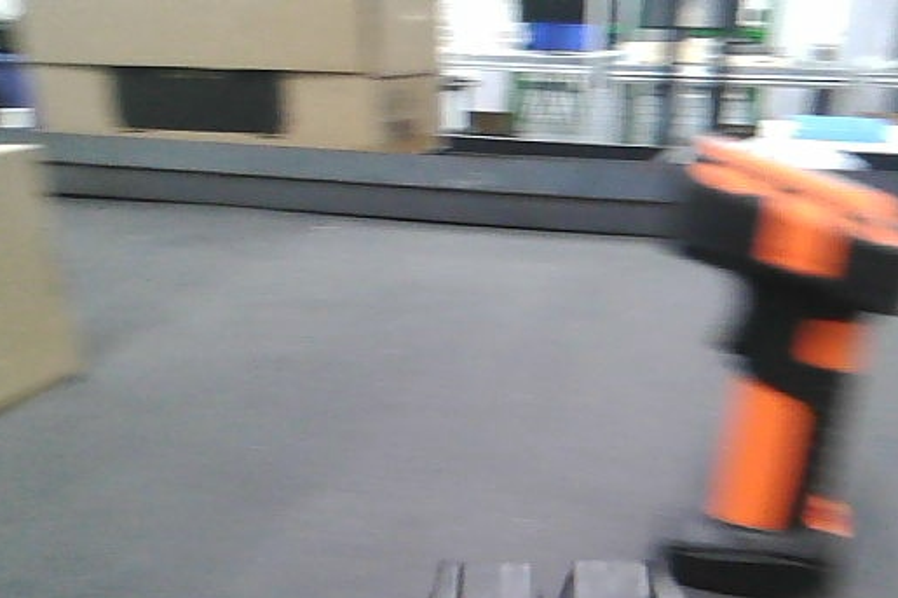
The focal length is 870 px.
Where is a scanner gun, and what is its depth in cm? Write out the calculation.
Pixel: (787, 373)
Edge pixels: (697, 588), (819, 171)
Span in pixels = √((819 - 697)² + (588 - 171)²) = 434 px
Physical span ≈ 17.8 cm
Distance = focal length × physical span / span in pixels = 870 × 17.8 / 434 = 35.7 cm
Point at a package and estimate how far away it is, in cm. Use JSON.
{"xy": [28, 278], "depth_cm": 54.6}
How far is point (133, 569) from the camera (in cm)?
38.6
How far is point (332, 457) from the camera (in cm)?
48.5
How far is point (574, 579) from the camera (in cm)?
11.0
